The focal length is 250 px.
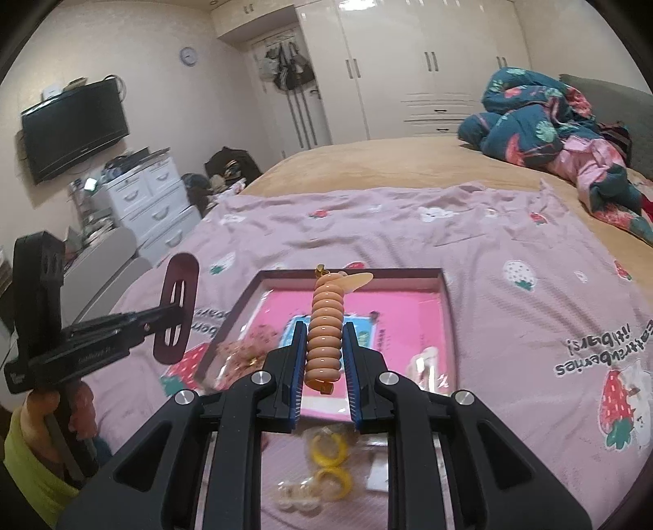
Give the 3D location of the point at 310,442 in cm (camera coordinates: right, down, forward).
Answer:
(-1.3, 17.1, 20.2)

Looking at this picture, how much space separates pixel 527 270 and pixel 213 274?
1.970ft

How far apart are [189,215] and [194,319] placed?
1354 millimetres

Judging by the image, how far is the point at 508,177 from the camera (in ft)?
2.177

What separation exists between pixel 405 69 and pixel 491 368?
8.705 feet

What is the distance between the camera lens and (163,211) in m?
1.295

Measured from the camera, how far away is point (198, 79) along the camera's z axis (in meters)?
1.743

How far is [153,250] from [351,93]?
2.272m

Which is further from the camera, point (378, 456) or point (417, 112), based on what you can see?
point (417, 112)

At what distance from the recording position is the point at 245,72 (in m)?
2.425

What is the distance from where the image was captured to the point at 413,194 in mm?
600

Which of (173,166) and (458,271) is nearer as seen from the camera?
(458,271)

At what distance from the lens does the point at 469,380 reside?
0.225m

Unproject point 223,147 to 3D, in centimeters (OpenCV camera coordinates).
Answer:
(-99.3, -118.6, 212.0)

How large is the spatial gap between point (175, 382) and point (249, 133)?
3089 millimetres

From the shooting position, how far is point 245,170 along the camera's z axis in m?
2.114

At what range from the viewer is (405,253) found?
42.4 centimetres

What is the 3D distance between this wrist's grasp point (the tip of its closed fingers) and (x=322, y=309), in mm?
15

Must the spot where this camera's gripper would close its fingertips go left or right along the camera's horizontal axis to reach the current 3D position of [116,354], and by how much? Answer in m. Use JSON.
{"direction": "left", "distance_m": 0.137}

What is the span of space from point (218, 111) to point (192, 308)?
2755 millimetres

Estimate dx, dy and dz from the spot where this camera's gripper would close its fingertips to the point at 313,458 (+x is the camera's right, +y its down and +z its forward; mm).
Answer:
(-11, 148, 62)

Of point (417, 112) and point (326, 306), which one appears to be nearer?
point (326, 306)

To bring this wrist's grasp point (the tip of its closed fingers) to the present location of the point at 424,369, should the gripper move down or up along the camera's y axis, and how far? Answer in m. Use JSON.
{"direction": "down", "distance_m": 0.069}

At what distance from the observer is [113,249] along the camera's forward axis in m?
0.917

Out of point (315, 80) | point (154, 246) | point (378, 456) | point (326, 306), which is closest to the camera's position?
point (326, 306)

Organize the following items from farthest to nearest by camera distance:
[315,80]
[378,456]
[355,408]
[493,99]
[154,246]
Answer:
1. [315,80]
2. [154,246]
3. [493,99]
4. [378,456]
5. [355,408]

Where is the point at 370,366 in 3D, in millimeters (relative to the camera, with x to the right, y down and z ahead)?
(18, 37, 88)
